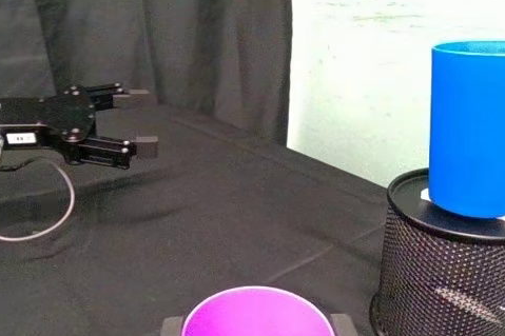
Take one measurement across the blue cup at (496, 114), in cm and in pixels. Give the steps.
True size: about 9.4 cm
Edges: (494, 218), (498, 42)
Size in pixels = sqrt((498 - 494)^2 + (218 - 42)^2) = 176 px
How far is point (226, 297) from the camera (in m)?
0.17
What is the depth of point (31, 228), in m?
0.41
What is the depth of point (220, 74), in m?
0.90
